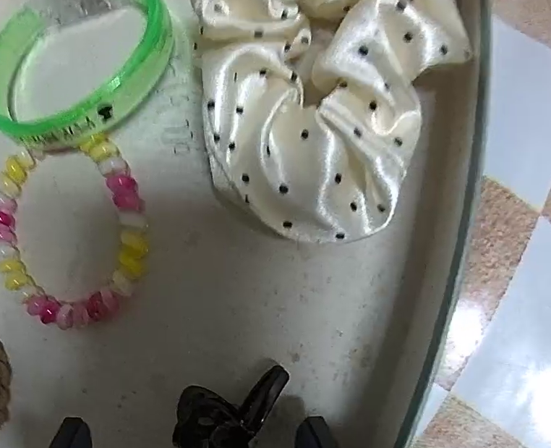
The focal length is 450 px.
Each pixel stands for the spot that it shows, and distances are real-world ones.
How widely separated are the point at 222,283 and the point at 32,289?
6.9cm

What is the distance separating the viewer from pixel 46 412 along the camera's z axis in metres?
0.135

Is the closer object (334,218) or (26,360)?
(334,218)

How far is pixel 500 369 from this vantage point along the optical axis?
4.98 inches

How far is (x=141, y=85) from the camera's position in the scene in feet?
0.440

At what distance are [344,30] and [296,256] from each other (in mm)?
67

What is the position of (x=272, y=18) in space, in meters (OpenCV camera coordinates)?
(0.001, -0.057, 0.114)

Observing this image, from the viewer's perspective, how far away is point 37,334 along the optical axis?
13.9 centimetres

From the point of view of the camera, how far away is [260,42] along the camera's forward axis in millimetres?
117

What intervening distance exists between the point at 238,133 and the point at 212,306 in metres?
0.053

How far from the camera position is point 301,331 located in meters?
0.130

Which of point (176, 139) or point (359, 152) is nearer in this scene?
point (359, 152)

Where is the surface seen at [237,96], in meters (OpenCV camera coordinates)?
(-0.009, -0.035, 0.118)

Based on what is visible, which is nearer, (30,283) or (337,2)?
(337,2)

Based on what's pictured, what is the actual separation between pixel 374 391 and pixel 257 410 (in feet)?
0.119

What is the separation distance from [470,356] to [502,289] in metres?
0.024

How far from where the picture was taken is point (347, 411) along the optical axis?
12.6cm

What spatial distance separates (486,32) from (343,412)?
4.69 inches

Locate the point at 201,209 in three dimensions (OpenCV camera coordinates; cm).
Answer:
(-2.3, -0.5, 13.9)

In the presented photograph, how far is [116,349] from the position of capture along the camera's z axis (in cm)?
13.5

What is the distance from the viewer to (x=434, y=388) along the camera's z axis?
128 millimetres
